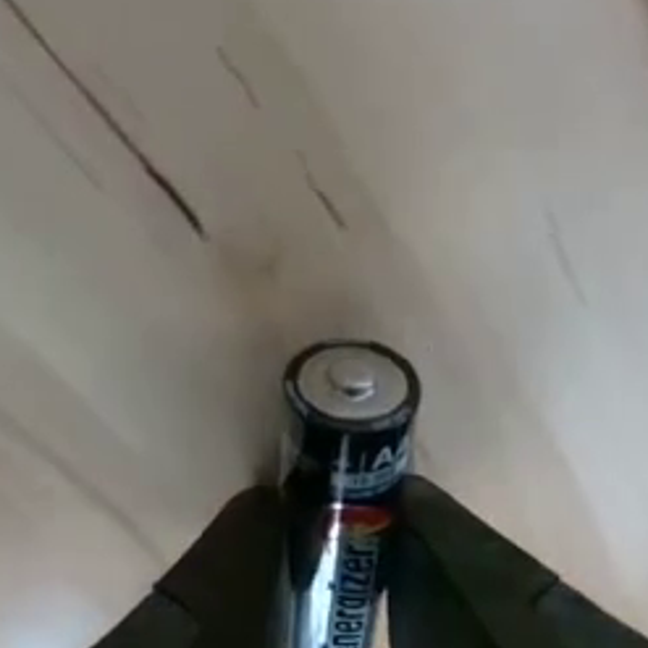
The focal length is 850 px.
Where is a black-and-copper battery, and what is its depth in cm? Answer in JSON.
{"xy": [355, 386], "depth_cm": 8.6}
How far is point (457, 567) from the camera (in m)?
0.08
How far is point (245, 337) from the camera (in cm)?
9.1
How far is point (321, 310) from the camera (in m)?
0.09
